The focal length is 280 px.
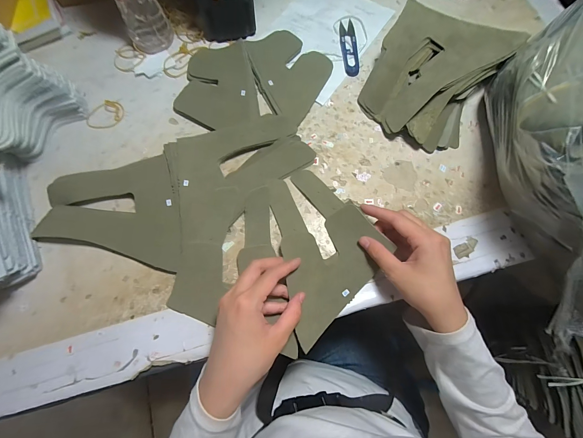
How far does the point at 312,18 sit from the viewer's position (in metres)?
0.434

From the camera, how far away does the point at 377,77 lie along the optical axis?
0.364 metres

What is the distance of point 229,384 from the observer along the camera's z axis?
0.233 m

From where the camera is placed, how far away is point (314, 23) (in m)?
0.431

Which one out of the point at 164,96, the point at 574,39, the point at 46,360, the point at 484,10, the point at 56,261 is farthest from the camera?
the point at 484,10

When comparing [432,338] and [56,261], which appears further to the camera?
[56,261]

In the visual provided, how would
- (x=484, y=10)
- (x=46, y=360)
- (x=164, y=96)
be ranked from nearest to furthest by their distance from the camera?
(x=46, y=360)
(x=164, y=96)
(x=484, y=10)

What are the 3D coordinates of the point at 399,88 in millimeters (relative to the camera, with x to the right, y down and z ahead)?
(141, -170, 364)

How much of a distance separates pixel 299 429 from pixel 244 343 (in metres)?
0.126

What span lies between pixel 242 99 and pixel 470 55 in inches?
11.46

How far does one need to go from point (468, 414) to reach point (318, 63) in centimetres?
45.6

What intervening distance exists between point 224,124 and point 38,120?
22.5 centimetres

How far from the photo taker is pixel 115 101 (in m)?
0.385

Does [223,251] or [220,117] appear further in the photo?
[220,117]

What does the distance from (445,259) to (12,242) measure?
17.29 inches

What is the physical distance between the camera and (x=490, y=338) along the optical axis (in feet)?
1.931

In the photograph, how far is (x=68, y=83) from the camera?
35.0 cm

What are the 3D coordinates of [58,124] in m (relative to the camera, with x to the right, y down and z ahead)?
(-0.312, -0.126, 0.373)

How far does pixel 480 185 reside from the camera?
35.0 cm

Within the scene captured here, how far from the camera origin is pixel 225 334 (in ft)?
0.802

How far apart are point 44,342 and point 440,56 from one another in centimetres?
56.9

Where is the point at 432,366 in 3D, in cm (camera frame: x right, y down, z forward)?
(15.0, 15.7, 29.8)

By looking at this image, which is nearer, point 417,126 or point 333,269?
point 333,269
